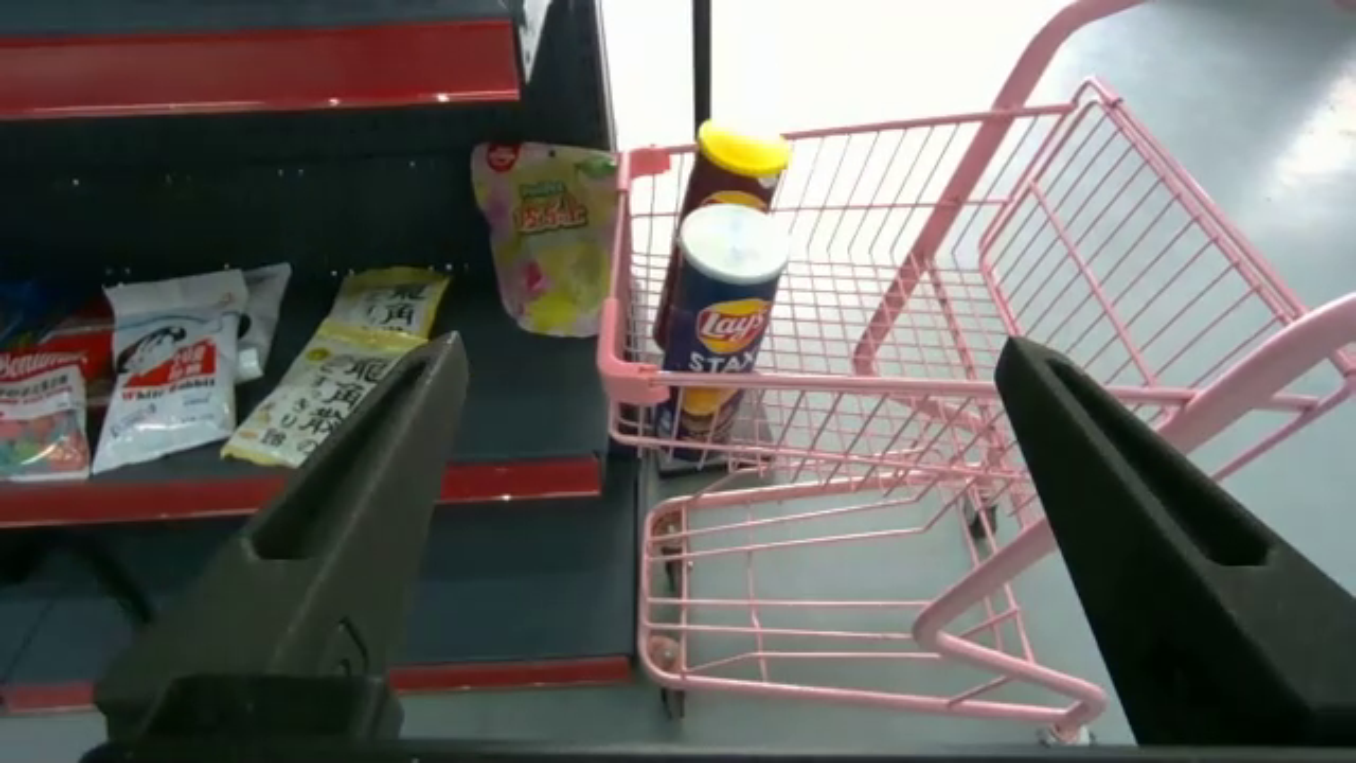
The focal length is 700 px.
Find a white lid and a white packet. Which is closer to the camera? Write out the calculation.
White lid: pixel (732, 240), depth ~ 42.8 cm
White packet: pixel (176, 316), depth ~ 77.1 cm
Compare the depths: 42.8 < 77.1
Closer: white lid
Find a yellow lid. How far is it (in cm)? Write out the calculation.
Pixel: (746, 155)
Edge pixels: (698, 142), (787, 160)
Apparent span = sqrt((787 - 698)**2 + (160 - 142)**2) = 91 px
Real span ~ 6.6 cm
Depth = focal length * real span / apparent span = 700 * 6.6 / 91 = 50.8 cm
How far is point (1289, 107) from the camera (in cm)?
219.7
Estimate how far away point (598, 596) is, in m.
1.012
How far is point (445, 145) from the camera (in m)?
0.756
